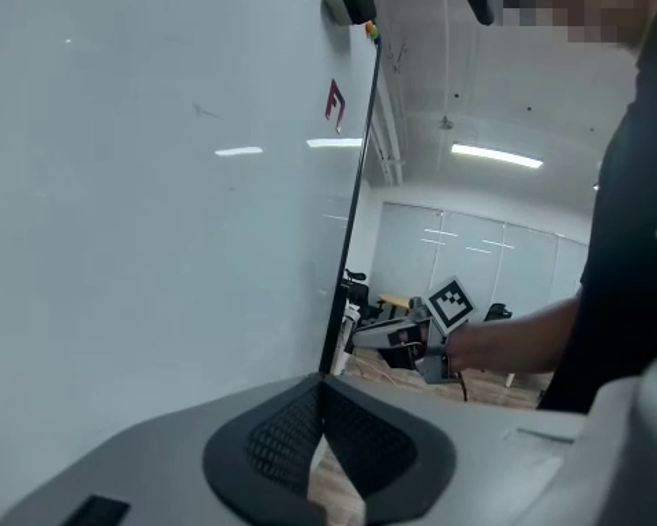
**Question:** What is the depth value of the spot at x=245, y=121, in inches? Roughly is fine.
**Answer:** 5 inches from the camera.

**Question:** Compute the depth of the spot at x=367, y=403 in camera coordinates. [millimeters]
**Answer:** Depth: 74 millimeters.

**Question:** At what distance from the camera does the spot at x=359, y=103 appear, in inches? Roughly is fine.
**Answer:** Somewhere near 12 inches.

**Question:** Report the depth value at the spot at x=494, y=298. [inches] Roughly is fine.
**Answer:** Roughly 115 inches.

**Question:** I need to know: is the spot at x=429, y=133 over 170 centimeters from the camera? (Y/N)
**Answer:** Y

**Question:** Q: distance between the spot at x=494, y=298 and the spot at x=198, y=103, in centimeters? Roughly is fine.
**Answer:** ~404 centimeters

